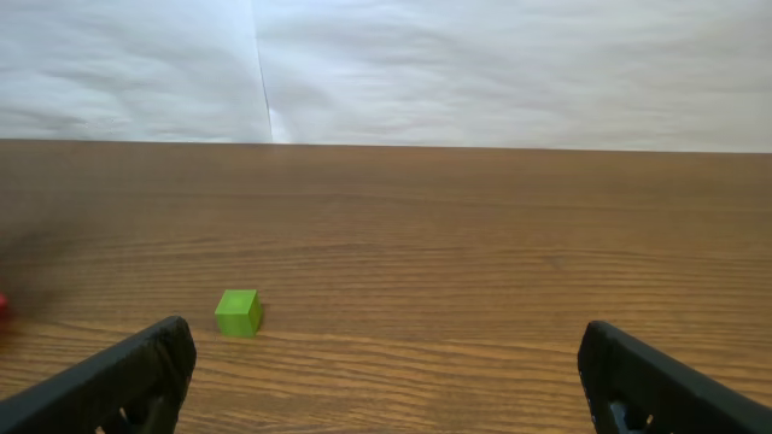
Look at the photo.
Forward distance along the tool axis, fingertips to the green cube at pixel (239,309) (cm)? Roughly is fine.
16 centimetres
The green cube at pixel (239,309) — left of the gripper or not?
yep
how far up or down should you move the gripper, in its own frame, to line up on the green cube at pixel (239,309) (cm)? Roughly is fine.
down 13 centimetres
